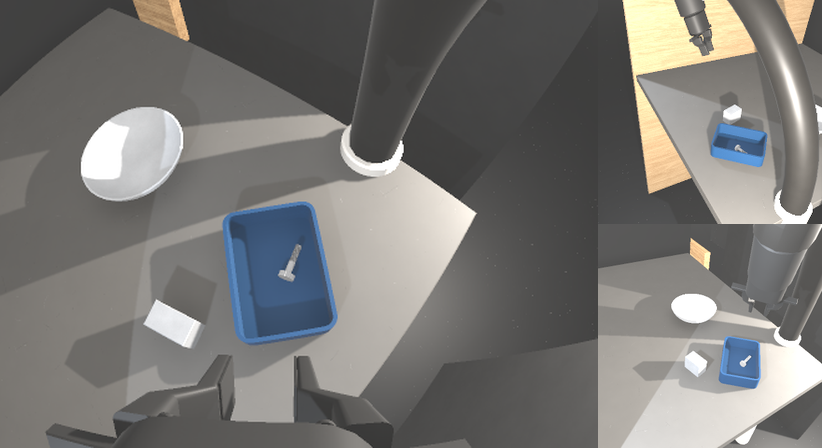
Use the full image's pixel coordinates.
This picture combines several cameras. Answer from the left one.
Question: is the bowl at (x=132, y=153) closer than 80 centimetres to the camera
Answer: Yep

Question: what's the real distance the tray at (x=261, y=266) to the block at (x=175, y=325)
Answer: Best guess: 12.9 centimetres.

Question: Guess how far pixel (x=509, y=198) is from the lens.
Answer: It's roughly 141.3 centimetres from the lens.

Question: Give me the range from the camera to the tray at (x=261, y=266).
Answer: Around 43.7 centimetres.

